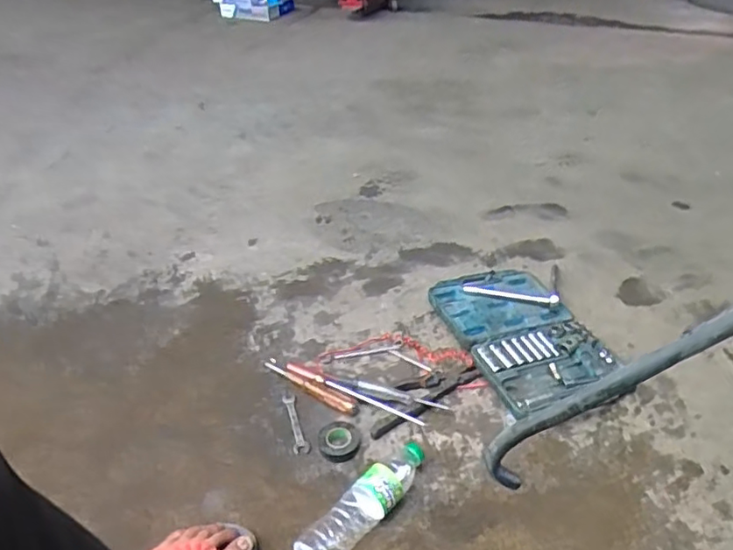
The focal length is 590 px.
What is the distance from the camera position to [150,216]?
1477 millimetres

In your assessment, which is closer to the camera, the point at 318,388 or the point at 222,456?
the point at 222,456

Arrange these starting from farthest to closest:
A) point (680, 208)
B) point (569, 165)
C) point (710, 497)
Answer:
point (569, 165), point (680, 208), point (710, 497)

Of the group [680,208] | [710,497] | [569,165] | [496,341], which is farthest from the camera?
[569,165]

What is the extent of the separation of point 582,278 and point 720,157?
744 millimetres

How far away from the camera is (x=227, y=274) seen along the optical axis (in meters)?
1.270

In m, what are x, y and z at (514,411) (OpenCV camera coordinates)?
(0.229, 0.211, 0.901)

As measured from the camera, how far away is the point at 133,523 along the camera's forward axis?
81.2 cm

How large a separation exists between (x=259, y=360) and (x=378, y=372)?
0.697 feet

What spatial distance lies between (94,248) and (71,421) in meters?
0.522

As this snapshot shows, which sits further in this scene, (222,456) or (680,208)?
(680,208)

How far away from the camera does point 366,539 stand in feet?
2.585

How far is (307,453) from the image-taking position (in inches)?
35.54

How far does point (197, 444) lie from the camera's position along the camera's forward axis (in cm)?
91.6

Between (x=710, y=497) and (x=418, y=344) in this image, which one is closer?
(x=710, y=497)

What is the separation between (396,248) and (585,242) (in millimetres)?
434

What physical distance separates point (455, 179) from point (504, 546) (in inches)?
40.04

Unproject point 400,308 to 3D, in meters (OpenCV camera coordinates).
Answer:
(0.069, 0.067, 1.170)

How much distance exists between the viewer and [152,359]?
107.4 cm

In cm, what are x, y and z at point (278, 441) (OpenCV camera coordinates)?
(-13.5, 25.7, 92.1)

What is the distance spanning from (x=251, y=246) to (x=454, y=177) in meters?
0.585

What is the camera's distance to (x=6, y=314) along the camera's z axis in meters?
1.165

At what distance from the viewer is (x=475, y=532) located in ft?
2.591
